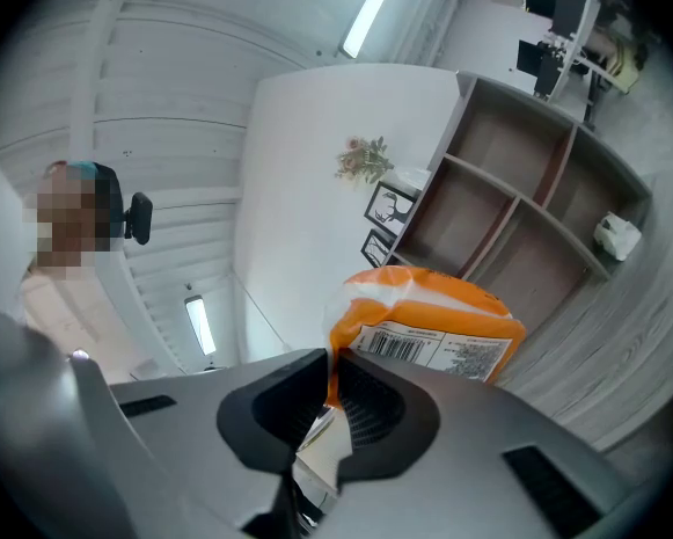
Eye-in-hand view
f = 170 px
**Question:** Does the spot at pixel (341, 255) sit beyond the 200 cm mark from the camera? Answer yes or no.
**Answer:** no

**Question:** In three-dimensional space, how far apart are the spot at pixel (355, 335) and the pack at (430, 318)?
**Answer:** 4.8 cm

**Question:** Guess how far the pack at (430, 318) is from the lens.
**Answer:** 9.9 cm

**Question:** Give me the depth of the spot at pixel (313, 343).
**Answer:** 129.4 cm

**Question:** Is the camera closer to the spot at pixel (485, 186) than to the spot at pixel (227, 308)? Answer yes or no.
**Answer:** yes

**Question:** When you look at this picture and think about how far things are from the camera, which would you say is nearer, the spot at pixel (229, 157) or the spot at pixel (213, 319)?
**Answer:** the spot at pixel (229, 157)

